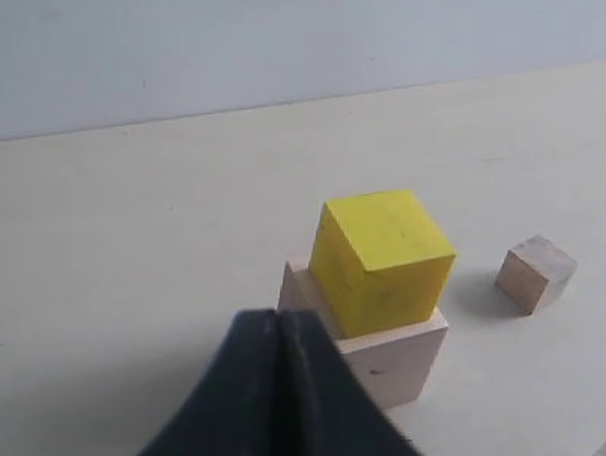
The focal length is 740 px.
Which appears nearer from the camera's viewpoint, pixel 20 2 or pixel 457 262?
pixel 20 2

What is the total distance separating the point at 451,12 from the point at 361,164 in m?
0.20

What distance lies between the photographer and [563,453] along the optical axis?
513 mm

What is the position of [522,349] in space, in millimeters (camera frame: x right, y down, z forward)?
(164, 90, 574)

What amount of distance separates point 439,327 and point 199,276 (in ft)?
0.65

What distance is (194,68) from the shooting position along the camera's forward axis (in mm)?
689

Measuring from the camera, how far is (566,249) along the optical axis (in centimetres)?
66.5

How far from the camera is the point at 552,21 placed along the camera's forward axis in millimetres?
847

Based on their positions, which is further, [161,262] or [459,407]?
[161,262]

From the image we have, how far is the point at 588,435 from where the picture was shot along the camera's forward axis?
0.53 metres

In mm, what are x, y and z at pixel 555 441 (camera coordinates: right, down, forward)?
(168, 142, 519)

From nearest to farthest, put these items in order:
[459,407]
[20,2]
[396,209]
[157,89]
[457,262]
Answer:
[396,209]
[459,407]
[20,2]
[457,262]
[157,89]

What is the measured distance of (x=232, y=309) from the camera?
560 millimetres

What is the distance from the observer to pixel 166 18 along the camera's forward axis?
2.099ft

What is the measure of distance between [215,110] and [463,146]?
256mm

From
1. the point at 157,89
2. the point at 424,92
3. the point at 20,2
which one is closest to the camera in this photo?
the point at 20,2

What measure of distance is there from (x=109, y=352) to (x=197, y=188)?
18.6cm

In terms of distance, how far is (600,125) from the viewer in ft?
2.70

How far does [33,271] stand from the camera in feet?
1.83

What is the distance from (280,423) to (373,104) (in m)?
0.71

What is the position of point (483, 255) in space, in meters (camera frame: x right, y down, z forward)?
(0.154, 0.023, 0.645)

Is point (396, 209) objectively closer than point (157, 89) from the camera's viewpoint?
Yes

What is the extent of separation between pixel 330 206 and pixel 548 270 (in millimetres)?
225
